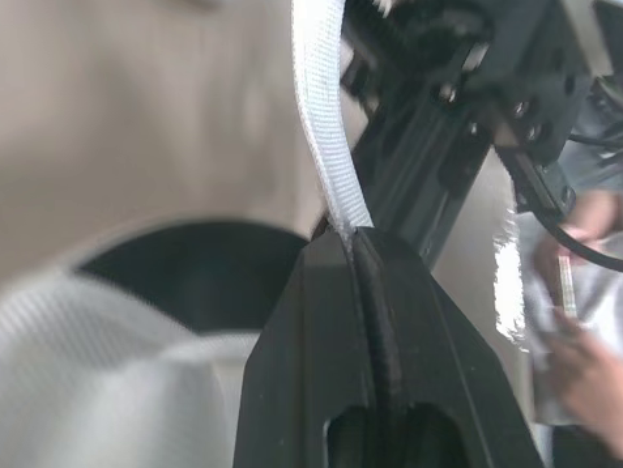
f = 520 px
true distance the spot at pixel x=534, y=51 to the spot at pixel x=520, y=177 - 0.04 m
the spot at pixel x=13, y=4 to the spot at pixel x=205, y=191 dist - 0.08 m
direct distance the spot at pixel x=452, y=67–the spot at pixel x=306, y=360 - 0.09 m
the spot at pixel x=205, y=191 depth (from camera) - 0.17 m
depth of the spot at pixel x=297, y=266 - 0.08 m
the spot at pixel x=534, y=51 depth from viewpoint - 0.12 m
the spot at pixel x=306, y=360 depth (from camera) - 0.06 m
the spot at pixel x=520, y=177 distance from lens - 0.15 m
